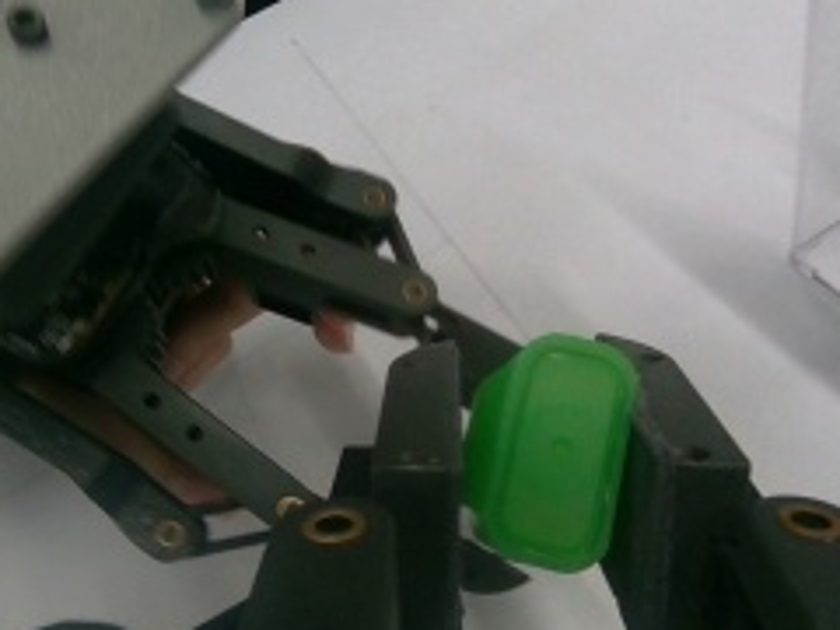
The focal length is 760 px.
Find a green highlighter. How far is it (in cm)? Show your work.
Location: (554, 404)
Endpoints: (525, 560), (566, 336)
Size in the image = sqrt((566 - 525)^2 + (560 - 336)^2) = 228 px
Physical size: about 2.6 cm
Distance = focal length * physical size / size in the image = 760 * 2.6 / 228 = 8.7 cm
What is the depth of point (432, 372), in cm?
9.7
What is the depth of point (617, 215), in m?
0.270
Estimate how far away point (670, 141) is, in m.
0.284
